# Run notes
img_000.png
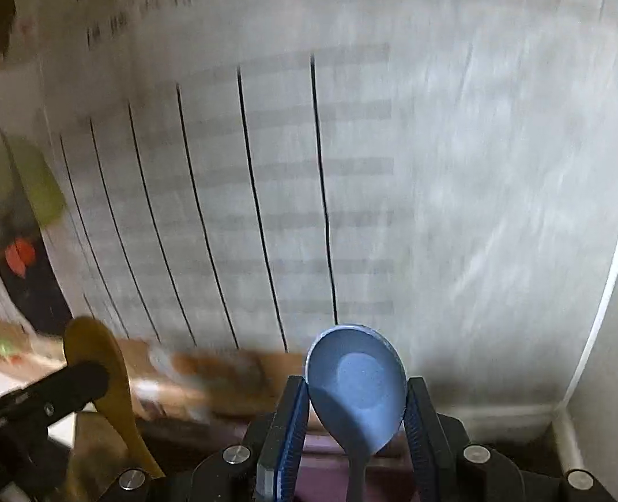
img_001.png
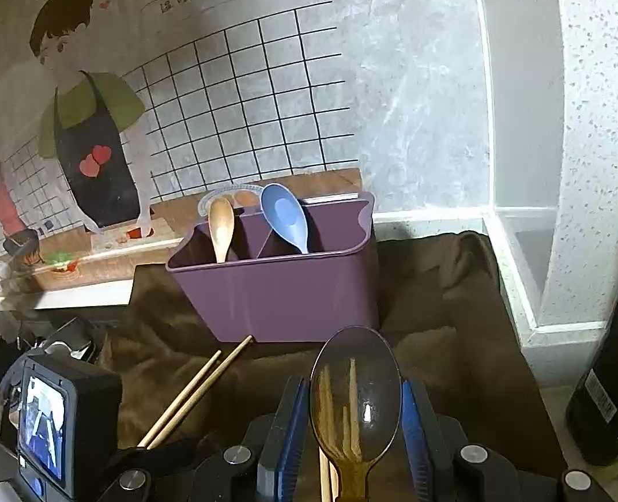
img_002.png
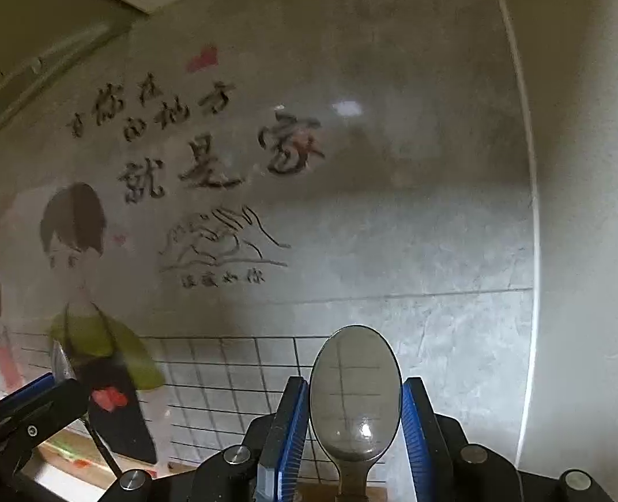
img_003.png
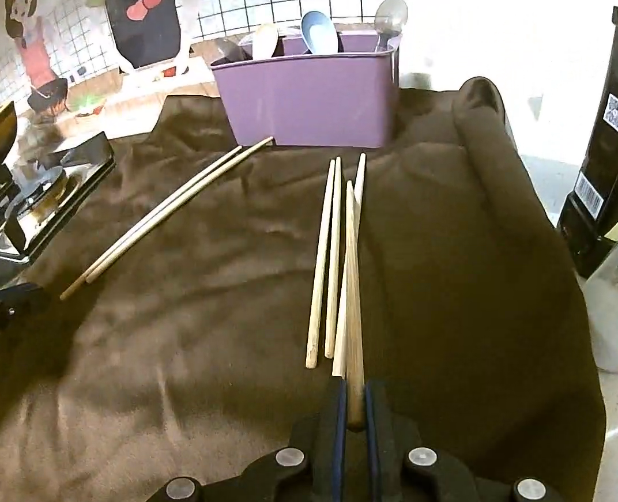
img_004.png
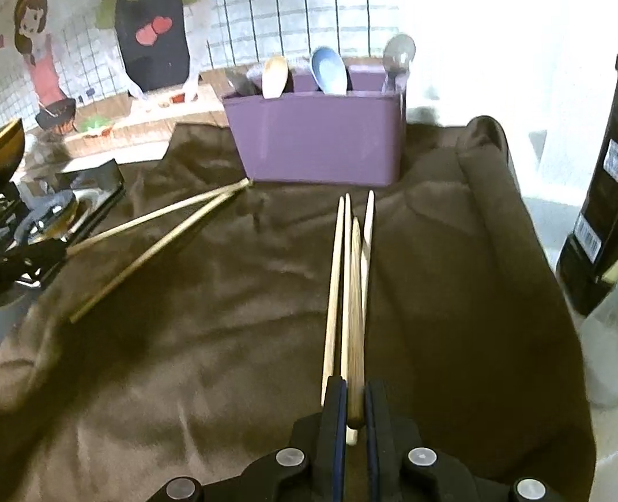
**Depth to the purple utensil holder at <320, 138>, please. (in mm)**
343 millimetres

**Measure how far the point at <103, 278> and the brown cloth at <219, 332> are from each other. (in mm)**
167 millimetres

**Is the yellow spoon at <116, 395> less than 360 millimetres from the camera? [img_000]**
yes

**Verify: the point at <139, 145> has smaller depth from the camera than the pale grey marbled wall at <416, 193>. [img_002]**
no

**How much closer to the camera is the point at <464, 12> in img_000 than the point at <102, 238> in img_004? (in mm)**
230 millimetres

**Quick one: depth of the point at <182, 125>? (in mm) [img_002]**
330 millimetres

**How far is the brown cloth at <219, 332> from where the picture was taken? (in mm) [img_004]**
249 millimetres

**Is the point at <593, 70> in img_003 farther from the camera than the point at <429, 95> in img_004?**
no

